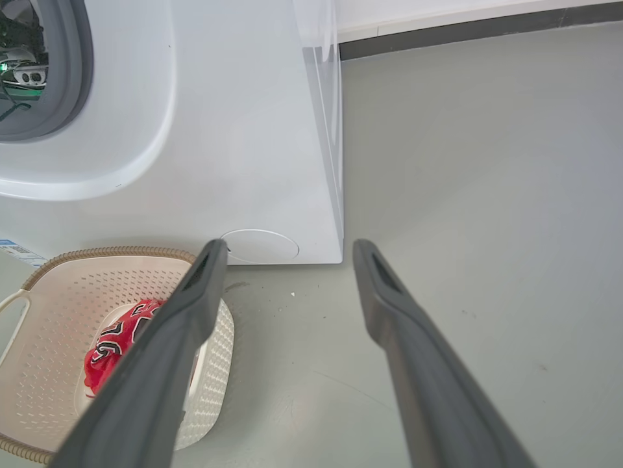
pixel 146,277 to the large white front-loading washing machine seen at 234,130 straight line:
30.7 centimeters
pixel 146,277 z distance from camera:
46.2 centimeters
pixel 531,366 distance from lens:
41.6 centimeters
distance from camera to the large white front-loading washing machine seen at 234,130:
26.8 centimeters
